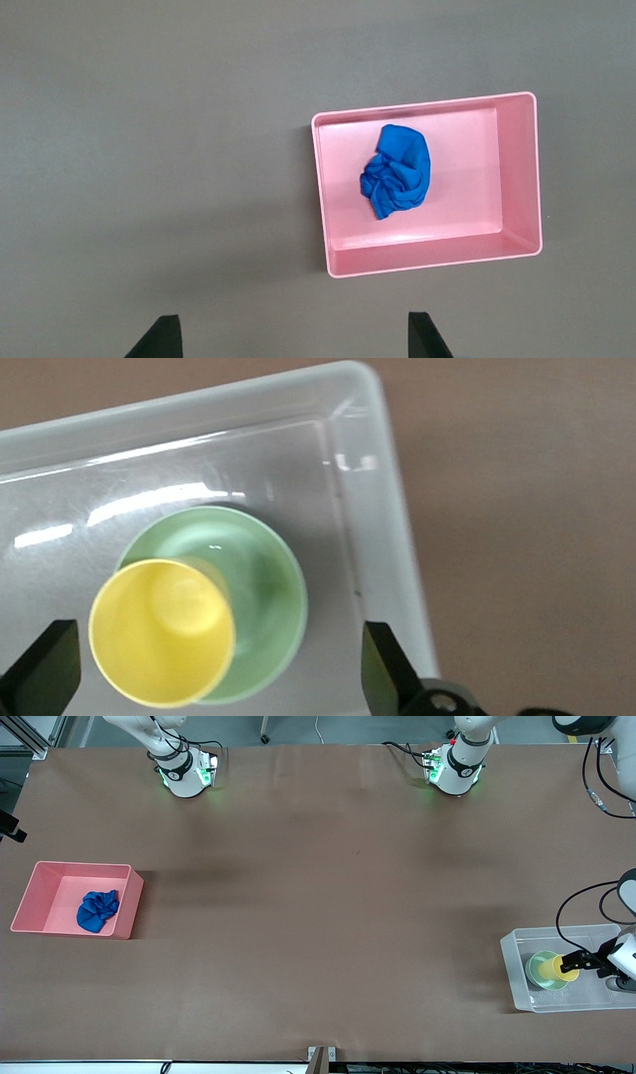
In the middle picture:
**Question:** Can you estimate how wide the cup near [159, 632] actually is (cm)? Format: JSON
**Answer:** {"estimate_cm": 7.8}

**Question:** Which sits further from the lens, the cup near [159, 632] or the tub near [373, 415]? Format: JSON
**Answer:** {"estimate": "cup"}

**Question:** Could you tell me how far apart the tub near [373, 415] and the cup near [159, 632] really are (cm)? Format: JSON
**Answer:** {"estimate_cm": 19.5}

